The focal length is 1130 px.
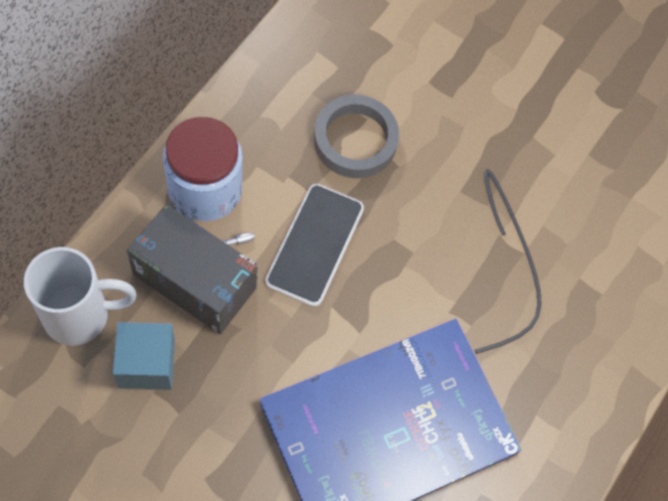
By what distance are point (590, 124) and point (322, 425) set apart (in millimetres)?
522

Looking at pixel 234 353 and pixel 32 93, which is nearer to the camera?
pixel 234 353

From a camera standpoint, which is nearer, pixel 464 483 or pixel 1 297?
pixel 464 483

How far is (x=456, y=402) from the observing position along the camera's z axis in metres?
1.250

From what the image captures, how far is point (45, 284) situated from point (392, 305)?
38.8 centimetres

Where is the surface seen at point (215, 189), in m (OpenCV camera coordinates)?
(-0.131, -0.067, 1.256)

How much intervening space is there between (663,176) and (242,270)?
0.549 m

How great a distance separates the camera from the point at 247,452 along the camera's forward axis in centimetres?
123.5

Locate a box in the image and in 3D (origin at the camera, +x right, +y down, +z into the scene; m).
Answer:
(193, 268), at (-0.152, 0.020, 1.232)

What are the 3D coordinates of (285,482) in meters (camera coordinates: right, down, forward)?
(-0.052, 0.250, 1.225)

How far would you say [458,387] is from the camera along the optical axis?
1.257 meters

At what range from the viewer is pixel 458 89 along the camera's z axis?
4.687 ft

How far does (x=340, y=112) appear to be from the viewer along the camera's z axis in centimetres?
139.2

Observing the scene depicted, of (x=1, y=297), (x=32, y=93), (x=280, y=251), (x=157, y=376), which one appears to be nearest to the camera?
(x=157, y=376)

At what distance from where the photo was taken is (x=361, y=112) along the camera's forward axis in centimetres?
140.1

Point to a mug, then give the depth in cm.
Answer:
(68, 287), 128.8 cm

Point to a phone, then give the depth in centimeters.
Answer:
(314, 245), 132.5 centimeters

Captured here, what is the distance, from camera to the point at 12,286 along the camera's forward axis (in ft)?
6.513

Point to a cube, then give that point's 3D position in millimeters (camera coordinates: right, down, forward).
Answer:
[144, 356], at (-201, 112, 1209)

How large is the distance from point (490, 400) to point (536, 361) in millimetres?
83

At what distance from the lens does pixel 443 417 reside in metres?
1.242
